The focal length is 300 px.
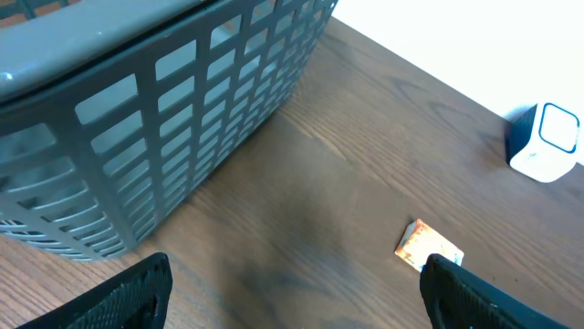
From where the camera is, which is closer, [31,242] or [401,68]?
[31,242]

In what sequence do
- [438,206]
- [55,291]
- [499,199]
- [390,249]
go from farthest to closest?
[499,199] → [438,206] → [390,249] → [55,291]

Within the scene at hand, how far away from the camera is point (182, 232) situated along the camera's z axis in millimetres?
321

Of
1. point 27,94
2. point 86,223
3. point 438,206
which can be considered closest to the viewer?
point 27,94

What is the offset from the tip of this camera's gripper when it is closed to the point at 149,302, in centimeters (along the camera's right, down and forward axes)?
(-4.1, 0.6, -1.1)

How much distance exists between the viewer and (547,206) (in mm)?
508

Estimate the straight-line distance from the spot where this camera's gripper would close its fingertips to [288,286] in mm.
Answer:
247

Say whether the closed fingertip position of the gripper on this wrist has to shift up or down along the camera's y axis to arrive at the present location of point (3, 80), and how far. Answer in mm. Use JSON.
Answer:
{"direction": "up", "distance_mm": 52}

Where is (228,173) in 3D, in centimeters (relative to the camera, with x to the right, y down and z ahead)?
(-8.3, 1.0, 37.3)

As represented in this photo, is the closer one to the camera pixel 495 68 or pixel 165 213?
pixel 165 213

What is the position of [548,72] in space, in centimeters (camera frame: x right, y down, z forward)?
(45.2, -16.4, 52.1)

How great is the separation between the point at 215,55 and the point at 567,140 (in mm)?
606

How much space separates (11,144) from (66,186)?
37 millimetres

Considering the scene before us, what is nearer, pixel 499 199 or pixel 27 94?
pixel 27 94

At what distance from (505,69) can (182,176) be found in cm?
60.1

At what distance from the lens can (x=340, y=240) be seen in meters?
0.368

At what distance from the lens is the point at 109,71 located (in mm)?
92

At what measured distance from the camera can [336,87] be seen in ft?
1.693

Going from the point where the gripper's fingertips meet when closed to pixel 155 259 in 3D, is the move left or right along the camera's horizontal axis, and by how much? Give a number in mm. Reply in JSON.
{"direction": "left", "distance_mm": 41}

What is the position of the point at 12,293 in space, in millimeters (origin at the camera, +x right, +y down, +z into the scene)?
(-245, 112, 256)

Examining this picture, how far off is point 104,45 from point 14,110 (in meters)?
0.027

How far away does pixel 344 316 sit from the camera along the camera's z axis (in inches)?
12.69

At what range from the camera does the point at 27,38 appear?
0.069 meters

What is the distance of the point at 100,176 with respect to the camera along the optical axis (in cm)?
14.8

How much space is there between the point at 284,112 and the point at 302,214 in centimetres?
16.3

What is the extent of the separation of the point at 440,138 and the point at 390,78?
15.1cm

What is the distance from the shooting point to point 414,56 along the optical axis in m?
0.609
